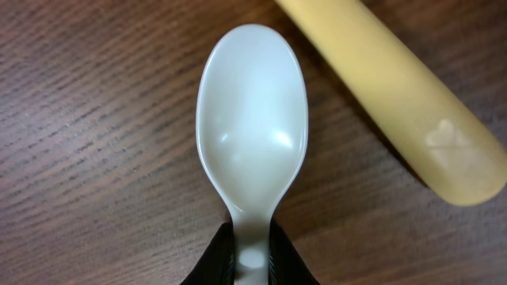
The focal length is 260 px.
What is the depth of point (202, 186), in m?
0.092
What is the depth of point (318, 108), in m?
0.081
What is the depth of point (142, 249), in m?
0.103
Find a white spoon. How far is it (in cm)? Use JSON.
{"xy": [252, 105], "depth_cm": 7.6}
